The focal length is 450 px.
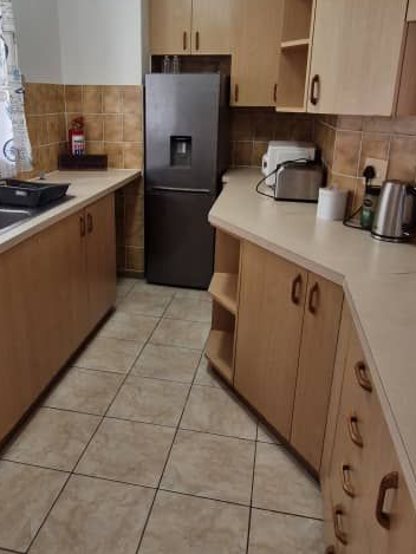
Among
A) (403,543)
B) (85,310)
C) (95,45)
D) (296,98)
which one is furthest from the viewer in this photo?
(95,45)

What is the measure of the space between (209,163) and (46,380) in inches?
66.4

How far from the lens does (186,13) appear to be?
3.02 metres

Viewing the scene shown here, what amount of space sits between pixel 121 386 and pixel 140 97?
1943 mm

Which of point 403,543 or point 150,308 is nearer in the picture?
point 403,543

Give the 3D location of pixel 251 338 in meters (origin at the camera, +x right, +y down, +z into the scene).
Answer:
(0.17, 0.24, 1.96)

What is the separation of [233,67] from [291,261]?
2.03 m

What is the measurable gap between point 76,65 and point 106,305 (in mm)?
1700

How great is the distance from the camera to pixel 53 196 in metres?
2.18

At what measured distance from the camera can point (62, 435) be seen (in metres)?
1.95

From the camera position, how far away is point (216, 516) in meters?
1.64

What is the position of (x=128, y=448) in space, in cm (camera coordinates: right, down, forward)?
(-33, 68, 190)

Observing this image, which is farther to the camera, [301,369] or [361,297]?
[301,369]

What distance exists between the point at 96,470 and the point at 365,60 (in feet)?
5.89

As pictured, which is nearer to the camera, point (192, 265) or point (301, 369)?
point (301, 369)

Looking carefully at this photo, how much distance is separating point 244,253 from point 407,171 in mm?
703

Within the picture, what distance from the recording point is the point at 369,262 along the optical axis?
1.53 m

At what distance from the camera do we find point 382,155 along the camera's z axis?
1854 millimetres

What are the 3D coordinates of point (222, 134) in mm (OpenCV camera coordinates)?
(90, -992, 3030)

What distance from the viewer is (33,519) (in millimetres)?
1585

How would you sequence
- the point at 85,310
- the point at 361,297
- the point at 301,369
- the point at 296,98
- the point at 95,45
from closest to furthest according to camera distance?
the point at 361,297
the point at 301,369
the point at 296,98
the point at 85,310
the point at 95,45

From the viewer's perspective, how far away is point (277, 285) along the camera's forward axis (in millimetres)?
1742

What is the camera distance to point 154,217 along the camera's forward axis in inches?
126
